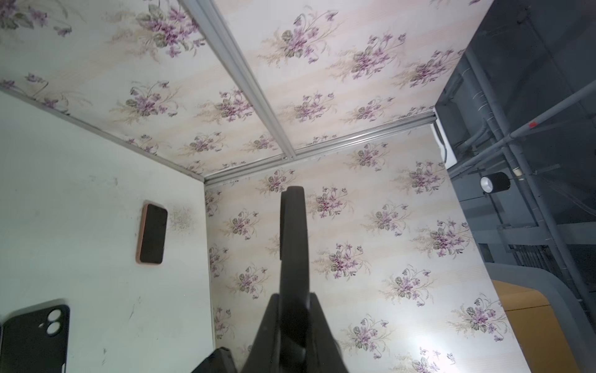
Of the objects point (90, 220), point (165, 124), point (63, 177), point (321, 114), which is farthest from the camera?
point (321, 114)

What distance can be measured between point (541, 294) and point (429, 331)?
73.53 inches

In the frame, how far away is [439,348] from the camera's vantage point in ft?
2.168

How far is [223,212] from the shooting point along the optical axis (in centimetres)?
91.5

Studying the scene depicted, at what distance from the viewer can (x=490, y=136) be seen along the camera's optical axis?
2.229m

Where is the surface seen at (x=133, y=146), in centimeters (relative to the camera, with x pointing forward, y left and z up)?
(60.1, 46.2, 10.2)

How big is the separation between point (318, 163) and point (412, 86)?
0.406m

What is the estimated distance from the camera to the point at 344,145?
0.857 metres

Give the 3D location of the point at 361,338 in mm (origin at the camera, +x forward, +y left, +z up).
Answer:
(711, -228, -490)

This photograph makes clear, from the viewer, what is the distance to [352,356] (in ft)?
2.306

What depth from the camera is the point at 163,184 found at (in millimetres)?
659

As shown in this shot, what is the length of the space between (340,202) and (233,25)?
2.072 feet

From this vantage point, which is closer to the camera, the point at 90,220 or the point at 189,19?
the point at 189,19

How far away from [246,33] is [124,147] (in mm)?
426

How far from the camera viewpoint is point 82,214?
1.400 ft

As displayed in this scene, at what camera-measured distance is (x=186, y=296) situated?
64.3cm

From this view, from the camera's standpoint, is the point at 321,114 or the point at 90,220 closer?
the point at 90,220

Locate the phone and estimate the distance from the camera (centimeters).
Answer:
(153, 234), 57.0 centimeters
